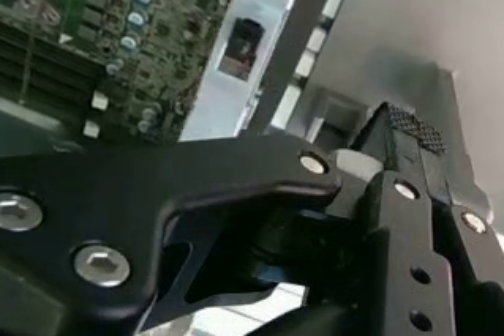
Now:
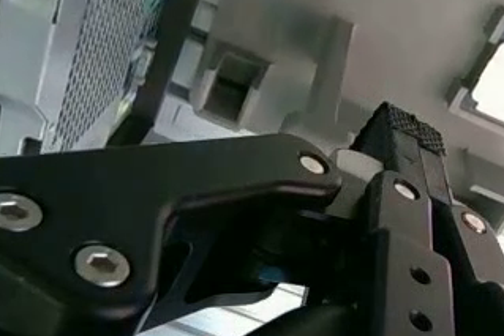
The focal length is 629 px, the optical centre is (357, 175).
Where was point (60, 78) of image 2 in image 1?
hidden
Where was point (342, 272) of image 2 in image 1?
on the gripper
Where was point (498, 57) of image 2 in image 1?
out of view
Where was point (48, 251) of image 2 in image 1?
on the gripper
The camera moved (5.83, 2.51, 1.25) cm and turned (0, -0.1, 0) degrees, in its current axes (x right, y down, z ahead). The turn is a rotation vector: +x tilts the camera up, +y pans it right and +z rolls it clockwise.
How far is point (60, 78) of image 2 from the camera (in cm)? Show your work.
Match in image 1: hidden, so can't triangulate
Depth ≈ 22.0 cm
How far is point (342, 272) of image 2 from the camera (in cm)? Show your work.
Match in image 1: it moves with the camera, so can't triangulate
Depth ≈ 11.6 cm
